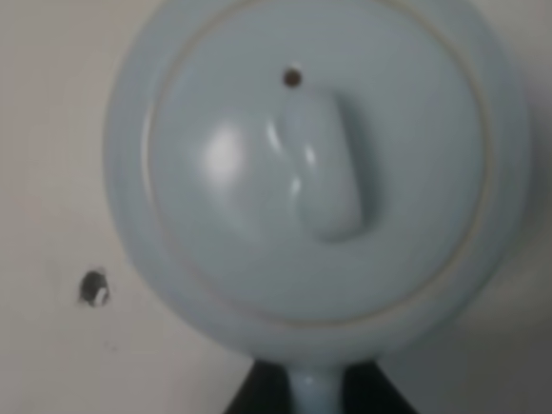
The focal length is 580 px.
What's the depth to the point at x=86, y=31? No need to be exact.
=> That's 17 centimetres.
depth from camera for the point at x=56, y=394
No need to be exact.
=> Roughly 18 centimetres.
Tell me the distance between the camera and the point at x=27, y=258. No need to be exact.
=> 18 centimetres or so.
